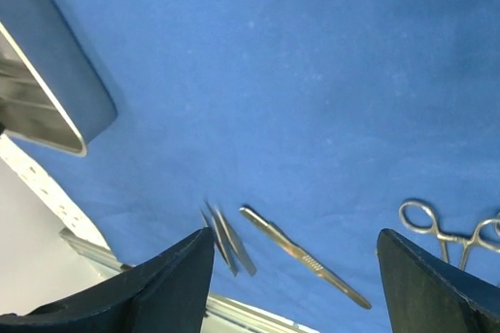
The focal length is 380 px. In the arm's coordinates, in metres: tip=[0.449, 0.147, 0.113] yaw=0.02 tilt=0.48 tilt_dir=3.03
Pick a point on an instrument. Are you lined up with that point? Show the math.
Instrument: pixel (273, 231)
Going straight down, the gripper lands at: (375, 105)
Error right in the image ≈ -0.071 m
Error up in the image ≈ -0.157 m
Image right, in the arm's axes = (cos(yaw), sin(yaw)) = (cos(0.02), sin(0.02)) = (1.000, 0.020)
Image up, in the arm's axes = (-sin(yaw), cos(yaw)) = (-0.020, 1.000)
Move = error right × image right + error up × image up = -0.071 × (1.000, 0.020) + (-0.157) × (-0.020, 1.000) = (-0.068, -0.158) m
Target = tip + move = (0.449, 0.147) + (-0.068, -0.158) = (0.381, -0.011) m
Distance to move = √((-0.068)² + (-0.158)²) = 0.172 m
Lined up (within 0.02 m)? 0.172 ≥ 0.02, so no
